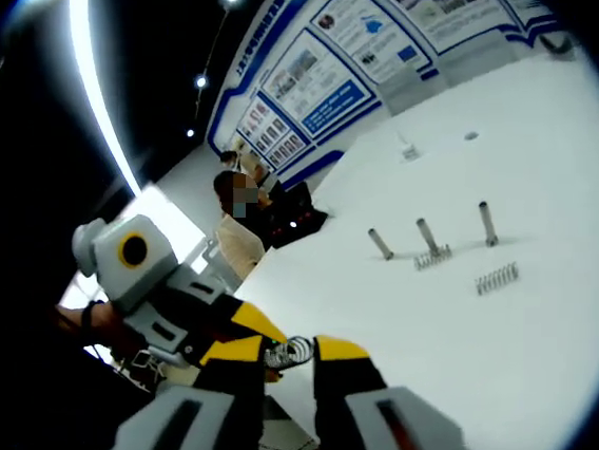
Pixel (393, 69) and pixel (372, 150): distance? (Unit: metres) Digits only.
1.53
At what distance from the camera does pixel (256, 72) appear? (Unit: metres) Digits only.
2.39
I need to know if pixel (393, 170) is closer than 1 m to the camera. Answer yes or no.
yes
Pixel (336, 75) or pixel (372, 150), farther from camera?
pixel (336, 75)
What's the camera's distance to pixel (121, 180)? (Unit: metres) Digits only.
2.99
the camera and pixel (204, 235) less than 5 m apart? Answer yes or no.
yes
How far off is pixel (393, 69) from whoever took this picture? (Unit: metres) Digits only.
1.56
